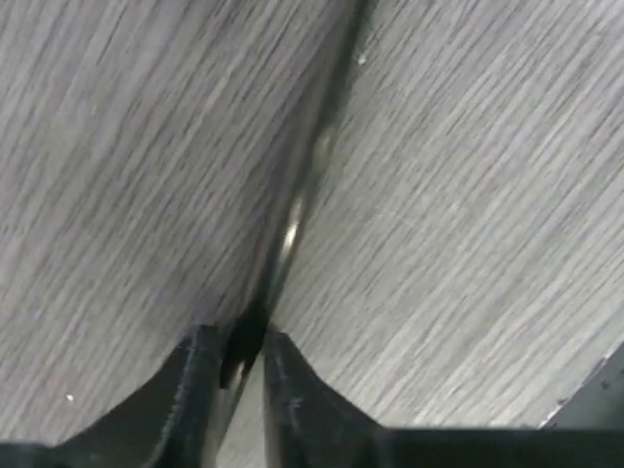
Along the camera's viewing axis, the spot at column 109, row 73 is 13.2 centimeters out.
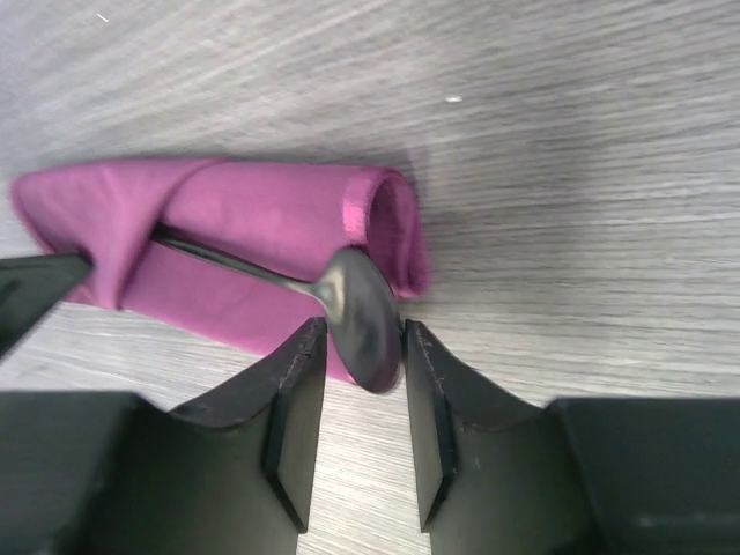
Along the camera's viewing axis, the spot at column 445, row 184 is 15.0 centimeters out.
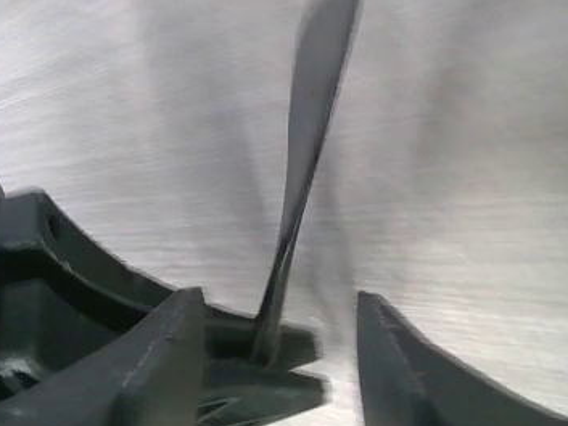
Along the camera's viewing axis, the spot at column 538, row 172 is 17.6 centimeters out.
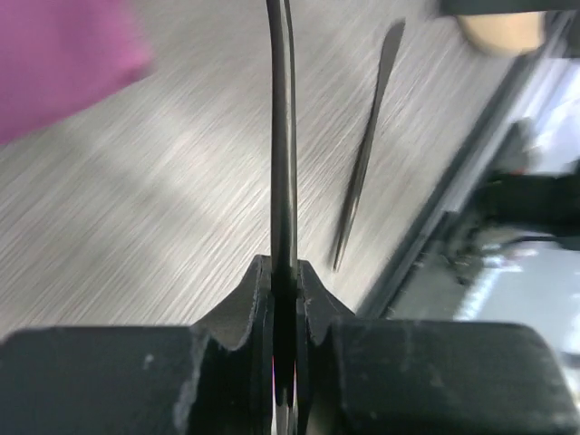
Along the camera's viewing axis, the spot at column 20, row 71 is 14.1 centimeters out.
